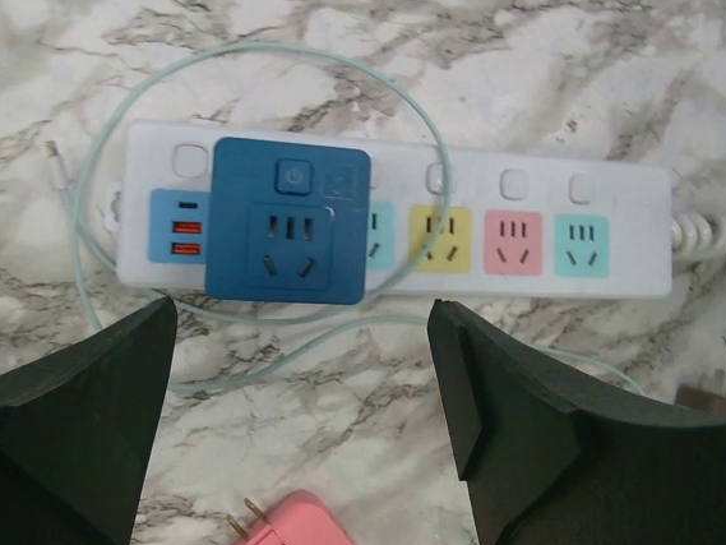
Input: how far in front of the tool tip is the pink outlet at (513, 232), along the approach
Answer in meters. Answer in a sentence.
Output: The approach-axis offset between the TCP and the pink outlet at (513, 232) is 0.096 meters.
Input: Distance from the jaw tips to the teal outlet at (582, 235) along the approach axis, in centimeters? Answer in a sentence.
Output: Counting only the direction the gripper points, the teal outlet at (582, 235) is ahead of the jaw tips by 10.1 centimeters.
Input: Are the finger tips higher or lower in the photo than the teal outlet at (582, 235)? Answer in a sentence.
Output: The finger tips are lower in the photo.
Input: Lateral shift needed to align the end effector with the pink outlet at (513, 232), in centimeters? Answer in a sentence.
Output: For the fingers to line up with the pink outlet at (513, 232), the hand should shift 10.5 centimeters right.
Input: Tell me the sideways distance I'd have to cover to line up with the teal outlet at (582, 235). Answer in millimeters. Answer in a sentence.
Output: Measured sideways from the fingers, the position of the teal outlet at (582, 235) is 147 millimeters right.
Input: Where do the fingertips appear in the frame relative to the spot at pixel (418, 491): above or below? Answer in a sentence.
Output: In the frame, the fingertips are above the spot at pixel (418, 491).
